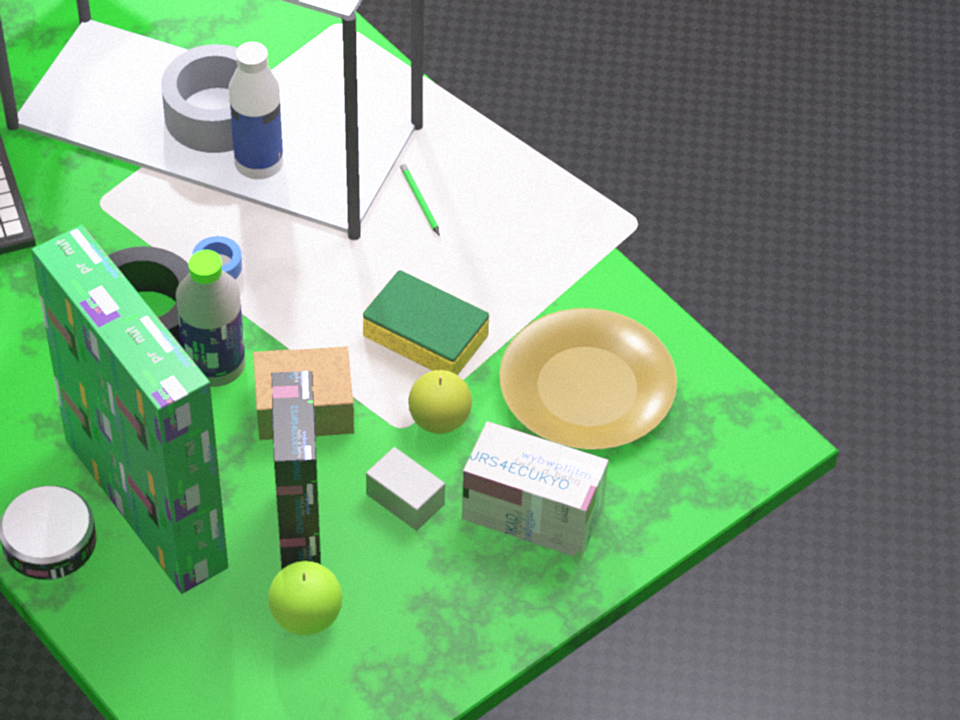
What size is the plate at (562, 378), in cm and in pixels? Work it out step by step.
True size ≈ 16.8 cm
Edges: (500, 378), (676, 378)
Apparent size = 676 - 500 = 176 px
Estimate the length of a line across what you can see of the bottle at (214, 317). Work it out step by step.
True size ≈ 5.7 cm
Edges: (179, 321), (241, 315)
Apparent size = √((241 - 179)² + (321 - 315)²) = 62 px
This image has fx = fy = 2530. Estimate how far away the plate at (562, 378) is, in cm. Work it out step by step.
Depth = focal length × true size / apparent size = 2530 × 16.8 / 176 = 241.5 cm
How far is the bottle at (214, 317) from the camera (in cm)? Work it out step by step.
Depth = focal length × true size / apparent size = 2530 × 5.7 / 62 = 232.6 cm
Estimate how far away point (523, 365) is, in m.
2.420
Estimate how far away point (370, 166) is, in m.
2.577
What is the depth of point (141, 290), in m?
2.477
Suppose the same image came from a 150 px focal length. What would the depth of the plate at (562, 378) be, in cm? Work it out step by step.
Depth = focal length × true size / apparent size = 150 × 16.8 / 176 = 14.3 cm
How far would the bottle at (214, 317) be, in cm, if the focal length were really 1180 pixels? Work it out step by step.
Depth = focal length × true size / apparent size = 1180 × 5.7 / 62 = 108.5 cm
